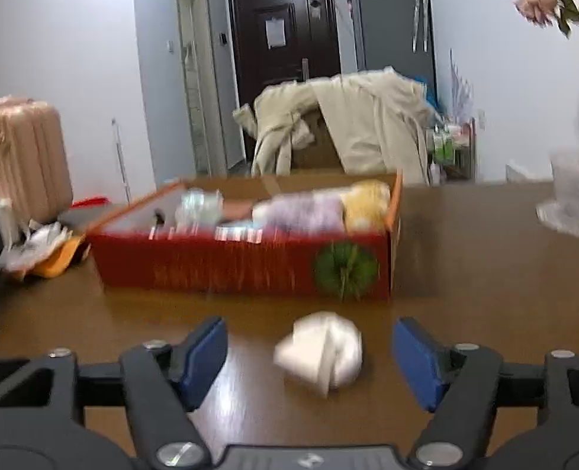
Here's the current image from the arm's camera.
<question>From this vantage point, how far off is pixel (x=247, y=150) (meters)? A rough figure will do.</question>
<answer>Roughly 5.06 m.</answer>
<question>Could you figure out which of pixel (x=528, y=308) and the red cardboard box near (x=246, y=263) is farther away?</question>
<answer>It would be the red cardboard box near (x=246, y=263).</answer>
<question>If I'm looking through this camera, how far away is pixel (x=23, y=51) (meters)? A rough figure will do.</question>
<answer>Maybe 2.77 m.</answer>
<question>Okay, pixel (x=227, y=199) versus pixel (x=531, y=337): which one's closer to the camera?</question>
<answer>That's pixel (x=531, y=337).</answer>
